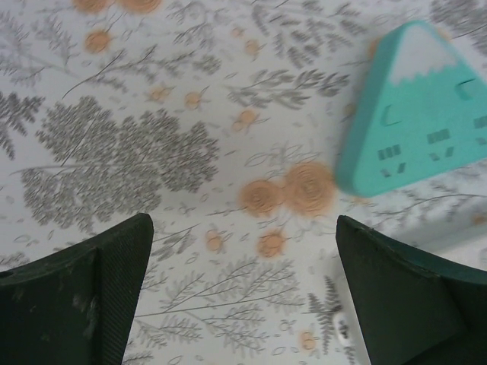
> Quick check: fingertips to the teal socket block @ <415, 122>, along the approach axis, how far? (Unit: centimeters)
9.6 cm
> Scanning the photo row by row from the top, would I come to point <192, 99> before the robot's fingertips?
yes
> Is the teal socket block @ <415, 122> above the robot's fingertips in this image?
yes
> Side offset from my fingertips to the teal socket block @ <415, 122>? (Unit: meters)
0.127 m right
